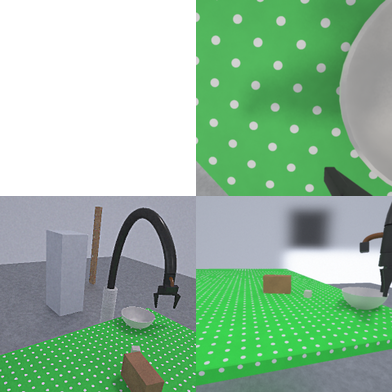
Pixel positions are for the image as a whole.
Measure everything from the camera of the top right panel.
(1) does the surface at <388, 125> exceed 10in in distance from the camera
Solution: no
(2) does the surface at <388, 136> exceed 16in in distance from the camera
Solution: no
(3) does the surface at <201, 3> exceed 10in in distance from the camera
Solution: no
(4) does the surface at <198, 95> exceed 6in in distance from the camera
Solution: yes
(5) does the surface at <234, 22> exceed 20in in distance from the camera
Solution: no
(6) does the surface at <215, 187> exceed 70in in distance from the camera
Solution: no
